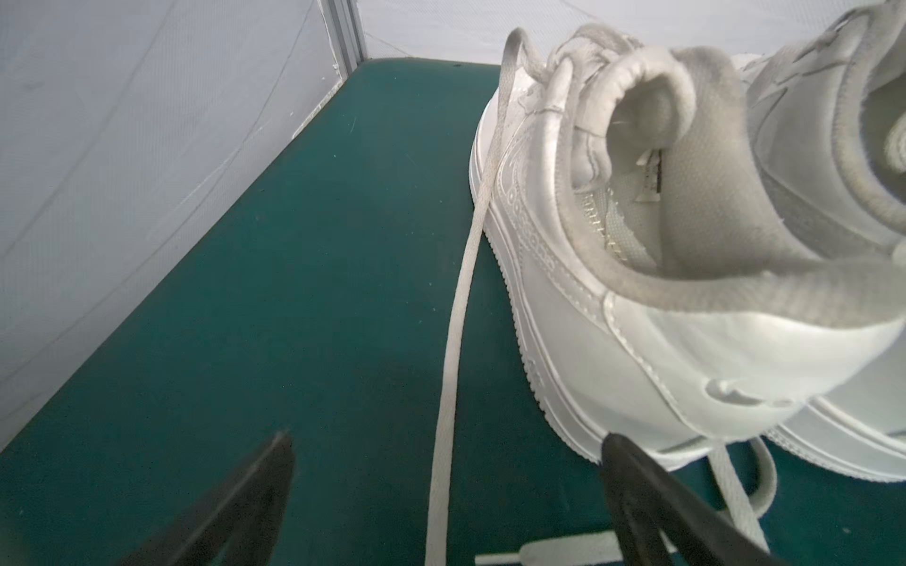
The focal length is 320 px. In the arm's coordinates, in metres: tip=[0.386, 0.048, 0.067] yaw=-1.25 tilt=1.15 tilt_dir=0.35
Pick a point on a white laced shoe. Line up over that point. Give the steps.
White laced shoe: at (687, 323)
Where the gripper would land: (458, 483)
Offset right in the image ≈ 0.064 m
Offset up in the image ≈ 0.022 m
Image right, in the arm's axes = (cos(yaw), sin(yaw)) = (cos(-1.25), sin(-1.25)) = (0.315, -0.949)
Image up, in the arm's axes = (-sin(yaw), cos(yaw)) = (0.949, 0.315)
Move = offset right * image right + offset up * image up = 0.064 * (0.315, -0.949) + 0.022 * (0.949, 0.315) = (0.041, -0.054) m
New position = tip + move = (0.386, 0.048) + (0.041, -0.054) = (0.427, -0.006) m
Length of the move = sqrt(0.041^2 + (-0.054)^2) = 0.068 m
Lined up before moving (within 0.02 m)? 0.068 >= 0.02, so no
